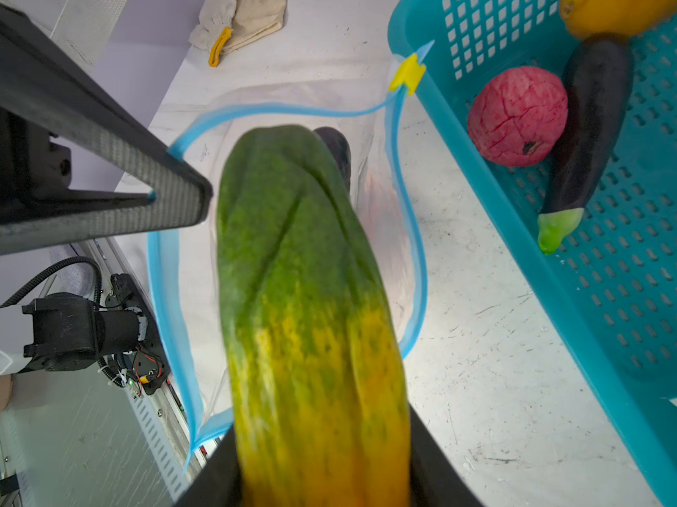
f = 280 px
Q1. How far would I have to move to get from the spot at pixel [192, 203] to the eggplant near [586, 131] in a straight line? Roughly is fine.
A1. 11 inches

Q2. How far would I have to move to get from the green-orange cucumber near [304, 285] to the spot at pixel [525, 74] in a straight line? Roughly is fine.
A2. 10 inches

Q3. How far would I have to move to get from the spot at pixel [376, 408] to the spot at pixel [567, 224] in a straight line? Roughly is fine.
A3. 10 inches

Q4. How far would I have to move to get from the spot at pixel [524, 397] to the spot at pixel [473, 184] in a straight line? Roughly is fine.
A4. 7 inches

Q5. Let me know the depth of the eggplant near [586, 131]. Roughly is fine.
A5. 9 inches

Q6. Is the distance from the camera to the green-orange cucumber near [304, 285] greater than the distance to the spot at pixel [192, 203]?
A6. no

